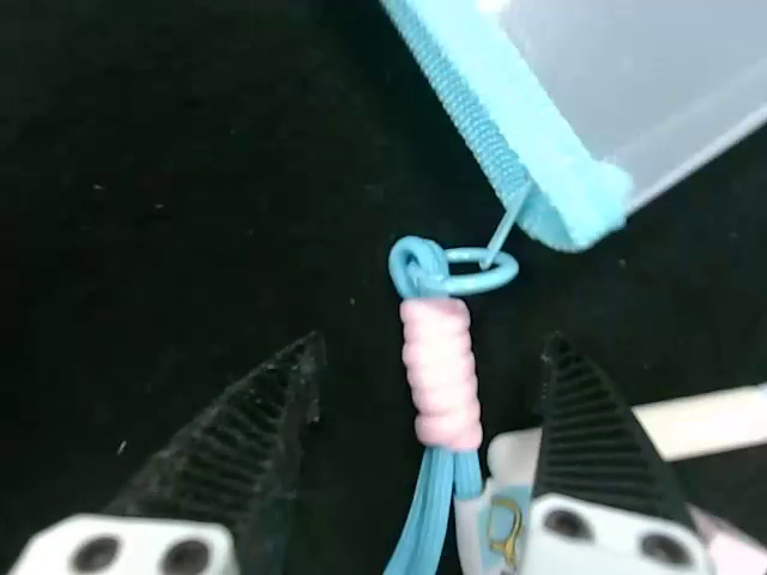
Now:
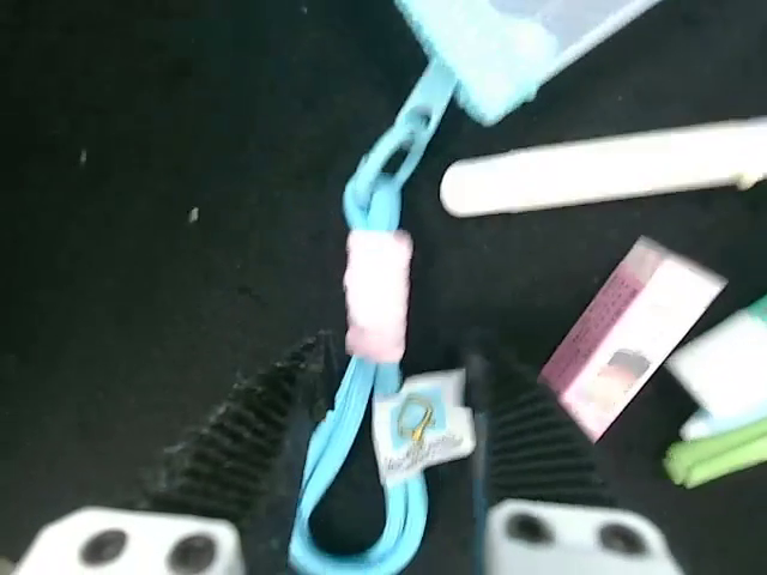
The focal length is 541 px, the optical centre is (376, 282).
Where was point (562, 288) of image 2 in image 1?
hidden
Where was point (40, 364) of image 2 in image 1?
out of view
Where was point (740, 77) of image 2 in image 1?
[747, 346]
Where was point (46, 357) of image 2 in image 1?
out of view
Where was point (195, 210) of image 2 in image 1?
hidden
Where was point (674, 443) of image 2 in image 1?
out of view
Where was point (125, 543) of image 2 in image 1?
on the gripper
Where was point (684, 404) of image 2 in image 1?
out of view
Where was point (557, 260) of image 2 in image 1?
hidden
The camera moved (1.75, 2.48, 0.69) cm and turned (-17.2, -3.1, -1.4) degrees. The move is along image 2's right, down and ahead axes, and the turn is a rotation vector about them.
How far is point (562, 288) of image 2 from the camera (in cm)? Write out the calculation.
In image 1: hidden, so can't triangulate
Depth by eye ≈ 14.2 cm
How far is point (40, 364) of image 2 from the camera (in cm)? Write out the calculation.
In image 1: out of view, so can't triangulate
Depth by eye ≈ 15.1 cm
